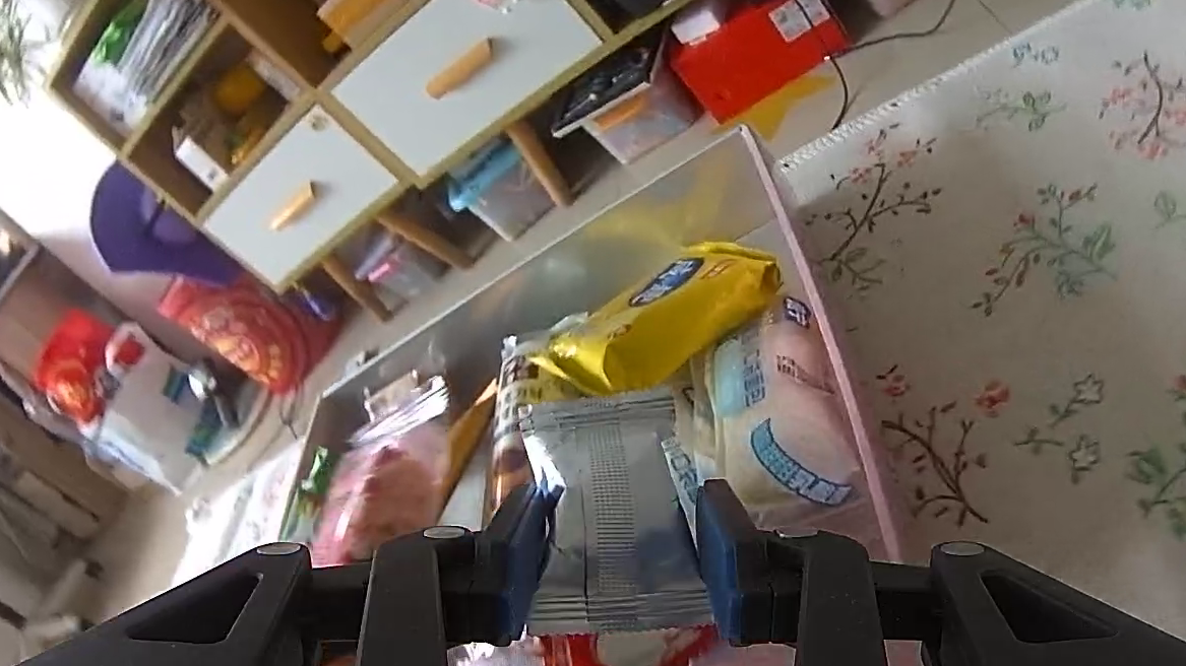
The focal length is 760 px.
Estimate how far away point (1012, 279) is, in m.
0.211
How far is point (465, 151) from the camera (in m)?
1.084
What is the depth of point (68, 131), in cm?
130.9
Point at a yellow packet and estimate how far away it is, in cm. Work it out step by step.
Pixel: (652, 328)
Opposite edges: (571, 382), (768, 255)
Size in pixels = sqrt((768 - 571)**2 + (382 - 255)**2) = 234 px
Real size ~ 7.9 cm
Distance from the camera = focal length * real size / size in pixels = 760 * 7.9 / 234 = 25.7 cm
